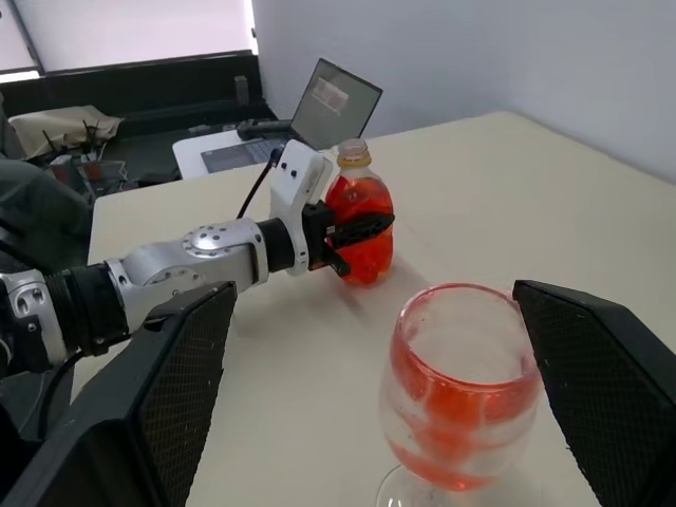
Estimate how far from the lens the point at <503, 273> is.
Maybe 46.0 cm.
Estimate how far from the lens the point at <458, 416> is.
Maybe 16.0 cm.
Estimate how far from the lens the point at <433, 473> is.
Maybe 18.5 cm.
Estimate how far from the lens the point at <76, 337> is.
Maybe 28.9 cm.
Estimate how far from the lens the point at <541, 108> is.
Maybe 77.1 cm.
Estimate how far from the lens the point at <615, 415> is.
Maybe 6.8 cm.
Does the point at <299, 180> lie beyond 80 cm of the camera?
Nope.
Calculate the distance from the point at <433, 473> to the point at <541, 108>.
About 77.7 cm.
